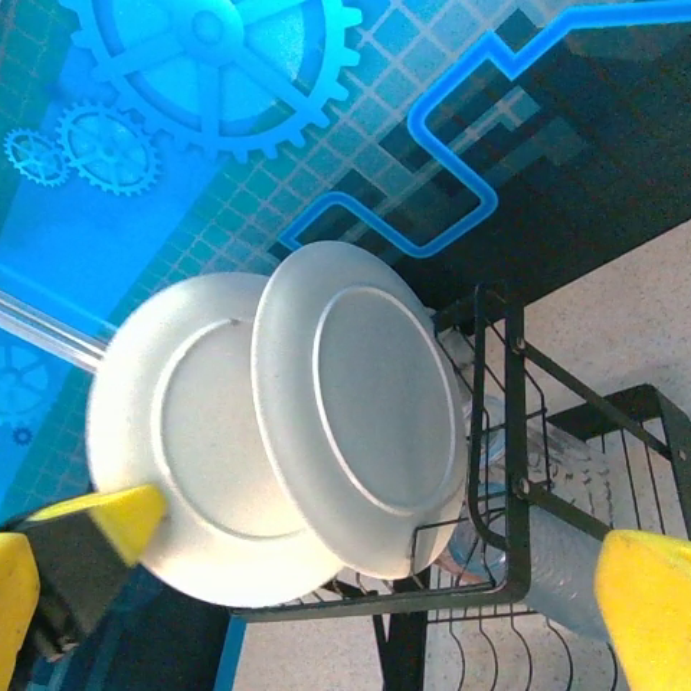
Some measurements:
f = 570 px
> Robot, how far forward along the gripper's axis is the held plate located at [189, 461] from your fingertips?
Roughly 175 mm
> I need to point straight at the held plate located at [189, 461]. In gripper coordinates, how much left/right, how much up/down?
Left by 64 mm; down by 113 mm
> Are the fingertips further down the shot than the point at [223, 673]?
No
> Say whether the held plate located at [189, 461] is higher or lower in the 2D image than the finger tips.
Higher
